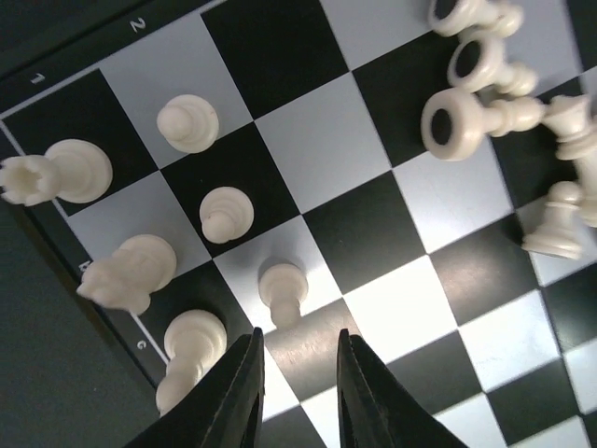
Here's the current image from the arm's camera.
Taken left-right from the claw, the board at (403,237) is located thirty-three millimetres to the right.
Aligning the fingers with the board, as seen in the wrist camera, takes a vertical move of seventeen millimetres up.
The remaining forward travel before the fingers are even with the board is thirty-four millimetres.
